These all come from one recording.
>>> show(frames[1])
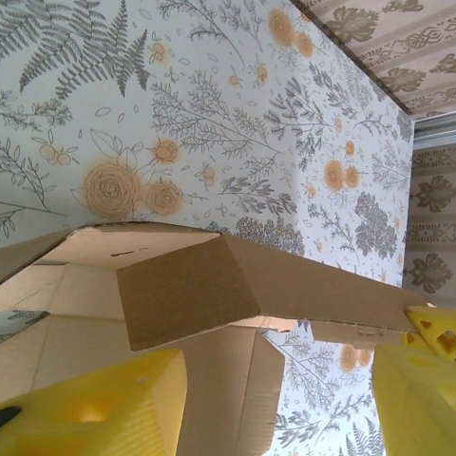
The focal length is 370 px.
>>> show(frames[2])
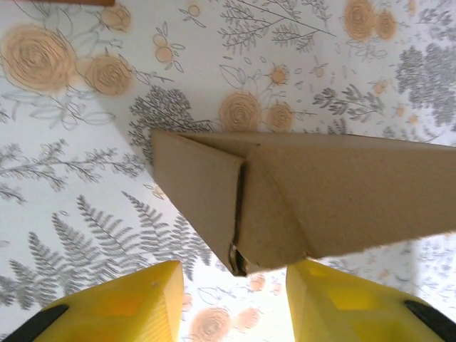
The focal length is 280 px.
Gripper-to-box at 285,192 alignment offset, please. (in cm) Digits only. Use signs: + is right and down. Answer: +1.4, -3.2
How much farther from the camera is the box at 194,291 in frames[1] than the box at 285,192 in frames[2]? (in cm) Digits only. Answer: 5.1
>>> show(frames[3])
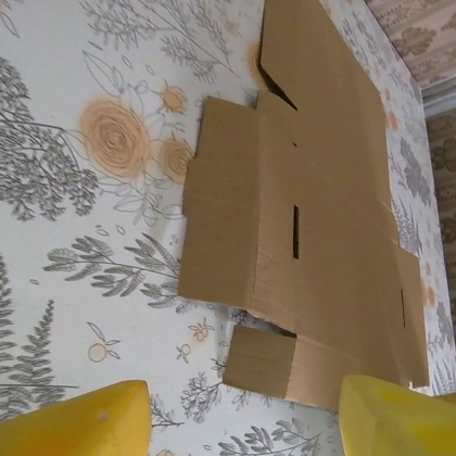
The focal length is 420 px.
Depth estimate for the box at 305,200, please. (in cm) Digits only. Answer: 30.4
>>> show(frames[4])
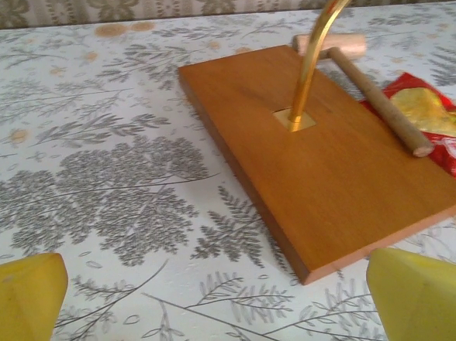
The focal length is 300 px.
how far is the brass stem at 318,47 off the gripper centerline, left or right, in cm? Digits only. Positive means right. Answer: +6.4
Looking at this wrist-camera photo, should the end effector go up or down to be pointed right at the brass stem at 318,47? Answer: up
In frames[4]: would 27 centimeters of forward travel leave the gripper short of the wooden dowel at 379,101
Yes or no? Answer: no
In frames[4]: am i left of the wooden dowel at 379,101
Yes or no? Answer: yes
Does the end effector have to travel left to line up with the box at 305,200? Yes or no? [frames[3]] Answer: no
